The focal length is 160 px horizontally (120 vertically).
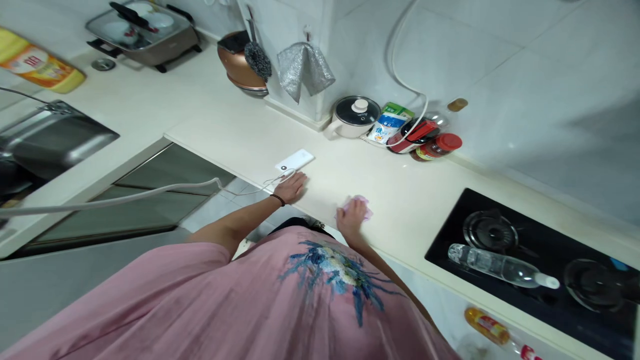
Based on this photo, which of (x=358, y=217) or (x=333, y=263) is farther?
(x=358, y=217)

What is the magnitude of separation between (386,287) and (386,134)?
2.111ft

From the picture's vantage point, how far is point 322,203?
0.65 meters

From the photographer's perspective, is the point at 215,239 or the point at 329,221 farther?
the point at 329,221

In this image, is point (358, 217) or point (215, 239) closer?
point (215, 239)

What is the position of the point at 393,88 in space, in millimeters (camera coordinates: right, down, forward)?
(243, -395, 526)

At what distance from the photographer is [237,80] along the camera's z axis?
613 mm

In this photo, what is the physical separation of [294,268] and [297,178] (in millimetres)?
412

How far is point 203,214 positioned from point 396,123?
5.492ft

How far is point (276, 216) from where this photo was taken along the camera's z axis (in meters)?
1.36

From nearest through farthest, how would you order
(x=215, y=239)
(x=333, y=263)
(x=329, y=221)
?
(x=333, y=263), (x=215, y=239), (x=329, y=221)

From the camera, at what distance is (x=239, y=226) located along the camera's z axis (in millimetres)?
333

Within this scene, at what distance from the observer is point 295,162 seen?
603 mm

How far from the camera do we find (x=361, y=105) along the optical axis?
20.86 inches

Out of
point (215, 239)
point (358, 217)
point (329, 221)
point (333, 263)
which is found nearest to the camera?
point (333, 263)

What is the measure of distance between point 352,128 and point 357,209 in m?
0.42

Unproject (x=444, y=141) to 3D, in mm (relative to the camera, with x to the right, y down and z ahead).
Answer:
(422, -171, 541)

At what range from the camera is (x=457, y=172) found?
0.69 m

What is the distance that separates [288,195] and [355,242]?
283 millimetres

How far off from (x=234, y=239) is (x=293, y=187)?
266 mm

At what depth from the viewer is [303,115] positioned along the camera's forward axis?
630mm

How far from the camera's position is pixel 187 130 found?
635 millimetres

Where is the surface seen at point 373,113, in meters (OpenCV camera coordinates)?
(0.198, -0.322, 0.589)
